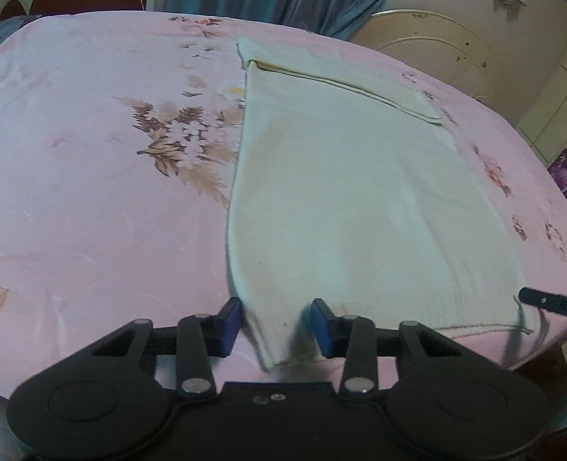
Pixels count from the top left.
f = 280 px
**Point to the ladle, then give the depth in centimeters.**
not in the image

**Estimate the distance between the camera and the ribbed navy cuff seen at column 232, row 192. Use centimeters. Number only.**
not in this picture

